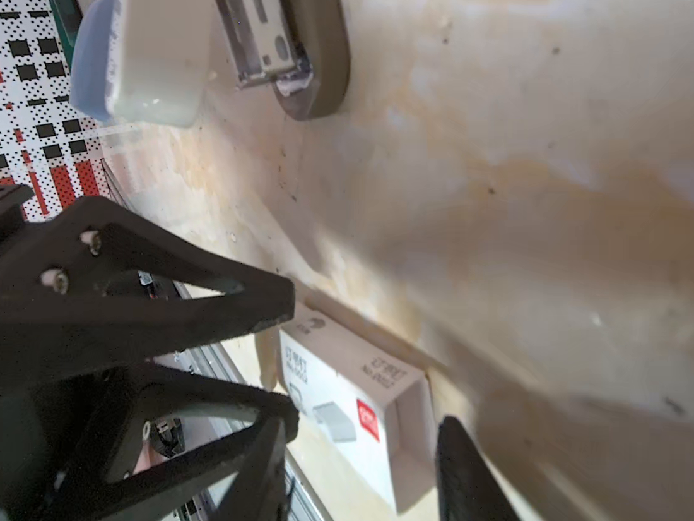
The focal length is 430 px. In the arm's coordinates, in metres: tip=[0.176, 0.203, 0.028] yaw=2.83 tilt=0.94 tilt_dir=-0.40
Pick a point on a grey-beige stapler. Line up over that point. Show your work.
Grey-beige stapler: pixel (310, 0)
Where the gripper would land: (383, 425)
Error right in the image ~ -0.034 m
Error up in the image ~ 0.086 m
Image right, in the arm's axes = (cos(yaw), sin(yaw)) = (cos(2.83), sin(2.83)) = (-0.952, 0.307)
Image up, in the arm's axes = (-sin(yaw), cos(yaw)) = (-0.307, -0.952)
Move = error right * image right + error up * image up = -0.034 * (-0.952, 0.307) + 0.086 * (-0.307, -0.952) = (0.006, -0.092) m
Goal = tip + move = (0.176, 0.203) + (0.006, -0.092) = (0.182, 0.111) m
Distance to move = sqrt(0.006**2 + (-0.092)**2) = 0.092 m
Lined up before the move (within 0.02 m)? 0.092 >= 0.02, so no
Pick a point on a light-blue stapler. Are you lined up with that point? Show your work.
Light-blue stapler: pixel (94, 59)
Where the gripper would land: (383, 425)
Error right in the image ~ -0.195 m
Error up in the image ~ 0.065 m
Image right, in the arm's axes = (cos(yaw), sin(yaw)) = (cos(2.83), sin(2.83)) = (-0.952, 0.307)
Image up, in the arm's axes = (-sin(yaw), cos(yaw)) = (-0.307, -0.952)
Move = error right * image right + error up * image up = -0.195 * (-0.952, 0.307) + 0.065 * (-0.307, -0.952) = (0.166, -0.122) m
Goal = tip + move = (0.176, 0.203) + (0.166, -0.122) = (0.342, 0.081) m
Distance to move = sqrt(0.166**2 + (-0.122)**2) = 0.206 m
Lined up (within 0.02 m)? 0.206 >= 0.02, so no
